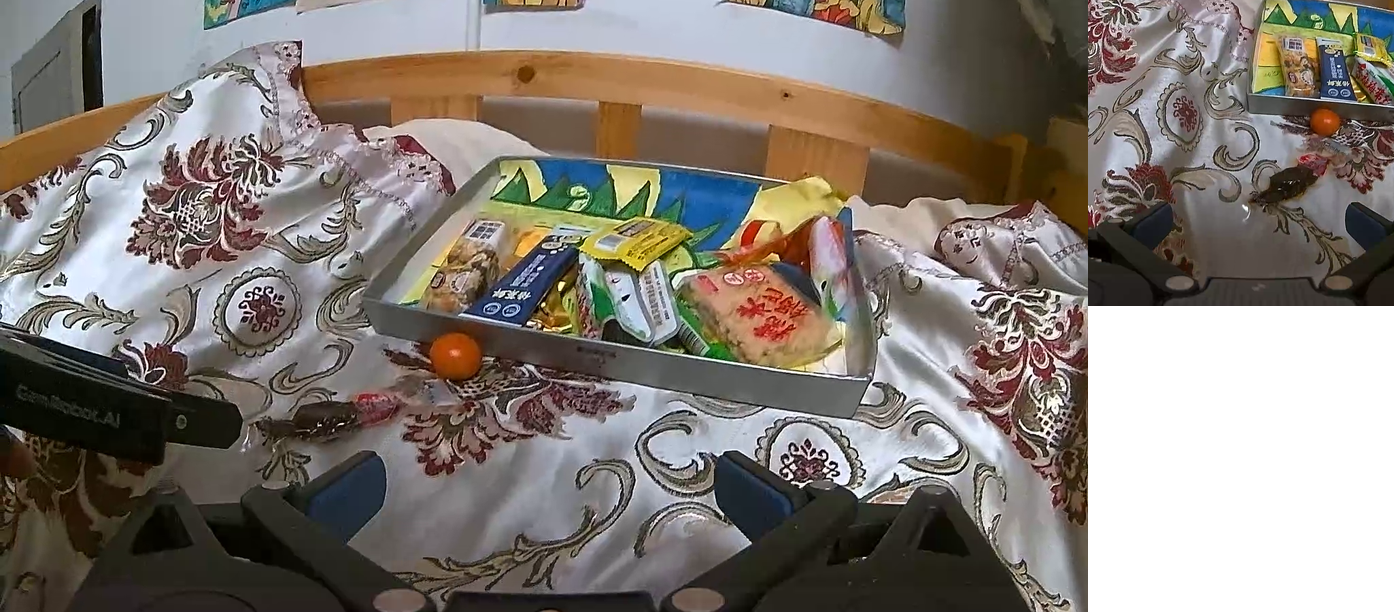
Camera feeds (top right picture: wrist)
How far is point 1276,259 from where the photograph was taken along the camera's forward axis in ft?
0.605

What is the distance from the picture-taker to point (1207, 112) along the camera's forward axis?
1.010 feet

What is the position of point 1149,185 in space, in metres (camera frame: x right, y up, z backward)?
(-0.068, -0.025, -0.192)

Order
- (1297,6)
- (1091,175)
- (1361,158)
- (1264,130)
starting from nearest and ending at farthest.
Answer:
(1091,175) < (1361,158) < (1264,130) < (1297,6)

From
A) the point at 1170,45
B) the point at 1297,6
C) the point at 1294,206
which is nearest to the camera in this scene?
the point at 1294,206

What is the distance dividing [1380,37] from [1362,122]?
209 millimetres

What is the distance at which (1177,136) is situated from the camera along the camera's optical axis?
238mm

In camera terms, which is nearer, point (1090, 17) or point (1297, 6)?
point (1090, 17)

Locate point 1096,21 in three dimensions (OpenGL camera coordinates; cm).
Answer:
(-18.9, 16.4, -27.9)

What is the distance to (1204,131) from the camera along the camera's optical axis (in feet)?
0.926

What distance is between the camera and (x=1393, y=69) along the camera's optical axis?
30.6cm

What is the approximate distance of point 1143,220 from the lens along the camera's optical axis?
4.20 inches

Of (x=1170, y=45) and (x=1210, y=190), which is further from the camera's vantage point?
(x=1170, y=45)

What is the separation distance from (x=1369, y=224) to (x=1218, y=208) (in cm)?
13.0

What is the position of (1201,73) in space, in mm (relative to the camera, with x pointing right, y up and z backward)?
(-49, 96, -320)

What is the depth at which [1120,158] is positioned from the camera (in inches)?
7.53

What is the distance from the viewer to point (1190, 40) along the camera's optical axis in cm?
34.2

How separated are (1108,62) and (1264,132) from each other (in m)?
0.215

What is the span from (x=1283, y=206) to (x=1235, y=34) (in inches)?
11.67

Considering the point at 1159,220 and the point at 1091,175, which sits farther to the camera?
the point at 1091,175

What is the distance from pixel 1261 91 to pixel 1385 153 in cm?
17.1

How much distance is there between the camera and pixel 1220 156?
0.260m

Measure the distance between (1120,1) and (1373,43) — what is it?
0.365 metres
